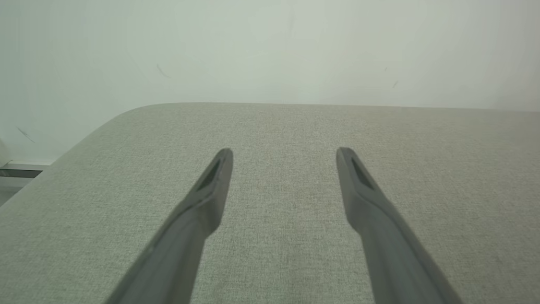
For this image, is the wall @ column 281, row 28 less than 100 centimeters away from the camera? Reply YES or NO.
=> YES
Which one is farther, camera-wise: pixel column 448, row 230 or pixel column 147, row 33? Tell me briefly.
=> Probably pixel column 147, row 33.
From the wall @ column 281, row 28, how far is pixel column 151, row 135? Tell me briefly.
=> approx 38.0 centimeters
